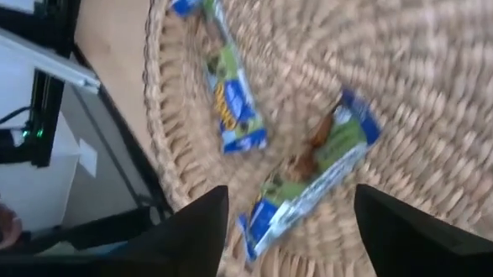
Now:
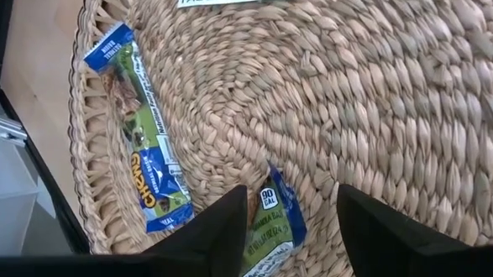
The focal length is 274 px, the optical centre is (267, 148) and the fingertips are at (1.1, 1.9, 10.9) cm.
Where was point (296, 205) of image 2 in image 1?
[368, 117]
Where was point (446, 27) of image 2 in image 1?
out of view
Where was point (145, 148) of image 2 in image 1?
[229, 79]
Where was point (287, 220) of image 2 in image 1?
[361, 127]
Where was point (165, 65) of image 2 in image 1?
[243, 11]
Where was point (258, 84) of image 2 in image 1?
[335, 21]
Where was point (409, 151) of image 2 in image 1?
[472, 74]
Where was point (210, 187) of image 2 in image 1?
[280, 116]
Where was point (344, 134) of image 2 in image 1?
[413, 61]
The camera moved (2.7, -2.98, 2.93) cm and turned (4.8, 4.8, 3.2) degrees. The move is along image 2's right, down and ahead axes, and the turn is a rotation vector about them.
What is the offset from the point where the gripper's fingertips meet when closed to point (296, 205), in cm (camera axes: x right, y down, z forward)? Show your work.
Same point in image 1: (368, 117)
Lens distortion: small
Corrected for the turn = (368, 117) rotated by (-4.8, -4.8, -3.2) degrees = (341, 136)
Parallax in y = 136 − 205 = -69 px
Pixels from centre = 136 − 148 = -12 px
Depth = (focal length × move down − pixels from centre × move ahead) ÷ parallax = (274 × (-2.98) − (-12) × 2.93) ÷ (-69) = (-816.52 − (-35.16)) ÷ (-69) = -781.36 ÷ (-69) = 11.3 cm
Right of the camera = (x − centre x) × depth ÷ focal length = (296 − 267) × 11.3 ÷ 274 = 1.2 cm
Down from the camera = (y − centre y) × depth ÷ focal length = (205 − 148) × 11.3 ÷ 274 = 2.4 cm
From the fingertips = (right, down, depth) − fingertips = (1.2, 2.4, 11.3) − (1.1, 1.9, 10.9) = (0.1, 0.5, 0.4) cm
Between the fingers? yes
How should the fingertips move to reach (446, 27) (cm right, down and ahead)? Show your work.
Same point in image 1: out of view, so can't triangulate
Depth by eye ≈ 9.6 cm
Right of the camera = (x − centre x) × depth ÷ focal length = (446 − 267) × 9.6 ÷ 274 = 6.3 cm
Down from the camera = (y − centre y) × depth ÷ focal length = (27 − 148) × 9.6 ÷ 274 = -4.2 cm
From the fingertips = (right, down, depth) − fingertips = (6.3, -4.2, 9.6) − (1.1, 1.9, 10.9) = (5.2, -6.1, -1.3) cm
Between the fingers? no
